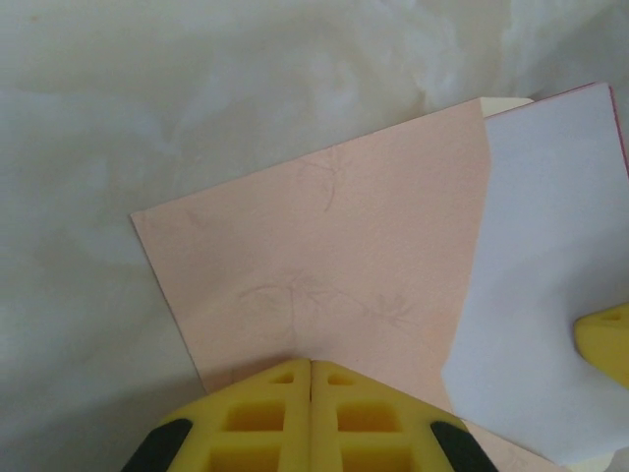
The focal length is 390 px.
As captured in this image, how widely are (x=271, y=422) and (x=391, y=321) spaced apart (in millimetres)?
46

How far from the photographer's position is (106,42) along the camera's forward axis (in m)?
0.074

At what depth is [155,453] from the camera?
0.056 m

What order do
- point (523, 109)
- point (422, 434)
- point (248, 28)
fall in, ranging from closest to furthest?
point (422, 434), point (248, 28), point (523, 109)

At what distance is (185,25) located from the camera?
81 millimetres

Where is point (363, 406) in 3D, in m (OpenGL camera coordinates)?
(0.010, -0.031, -0.072)

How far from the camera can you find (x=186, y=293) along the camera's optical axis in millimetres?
81

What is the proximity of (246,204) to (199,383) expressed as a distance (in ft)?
0.132

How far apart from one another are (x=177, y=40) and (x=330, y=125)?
40 millimetres

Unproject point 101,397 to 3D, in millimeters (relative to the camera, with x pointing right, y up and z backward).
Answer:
(-40, -30, -74)

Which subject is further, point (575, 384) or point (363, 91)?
point (575, 384)

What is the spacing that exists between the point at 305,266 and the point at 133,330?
4.0 cm

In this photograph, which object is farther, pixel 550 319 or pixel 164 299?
pixel 550 319

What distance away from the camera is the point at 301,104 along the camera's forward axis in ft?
0.310

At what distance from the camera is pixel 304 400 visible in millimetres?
72

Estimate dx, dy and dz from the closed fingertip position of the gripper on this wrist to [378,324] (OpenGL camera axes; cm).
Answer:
(1.8, 1.1, -1.1)

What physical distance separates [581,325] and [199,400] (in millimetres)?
130

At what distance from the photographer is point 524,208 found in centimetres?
12.8

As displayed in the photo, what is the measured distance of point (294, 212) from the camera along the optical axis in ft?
0.305

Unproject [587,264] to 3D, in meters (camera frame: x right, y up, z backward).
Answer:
(0.101, -0.009, -0.138)

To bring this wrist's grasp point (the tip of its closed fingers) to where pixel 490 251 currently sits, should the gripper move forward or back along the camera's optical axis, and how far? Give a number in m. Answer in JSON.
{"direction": "forward", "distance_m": 0.030}

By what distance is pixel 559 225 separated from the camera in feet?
0.436

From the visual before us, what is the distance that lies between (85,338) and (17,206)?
2.7 centimetres

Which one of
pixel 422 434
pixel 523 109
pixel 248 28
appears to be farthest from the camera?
pixel 523 109

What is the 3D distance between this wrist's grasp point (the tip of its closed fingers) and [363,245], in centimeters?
3.6

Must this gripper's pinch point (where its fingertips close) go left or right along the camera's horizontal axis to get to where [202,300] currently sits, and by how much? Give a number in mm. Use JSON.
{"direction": "left", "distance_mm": 23}

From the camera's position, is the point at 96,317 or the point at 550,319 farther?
the point at 550,319
